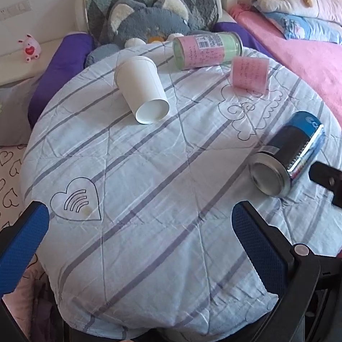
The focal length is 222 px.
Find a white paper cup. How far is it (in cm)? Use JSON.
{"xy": [141, 91], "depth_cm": 31.0}
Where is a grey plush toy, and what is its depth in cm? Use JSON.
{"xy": [147, 24], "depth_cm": 88.3}
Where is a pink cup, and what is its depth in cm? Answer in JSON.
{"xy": [248, 72], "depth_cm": 33.2}
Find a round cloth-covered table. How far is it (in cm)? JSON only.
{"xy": [162, 208], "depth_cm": 24.5}
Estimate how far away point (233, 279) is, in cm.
17.9
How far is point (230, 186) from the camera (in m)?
0.251
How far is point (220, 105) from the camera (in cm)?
34.7
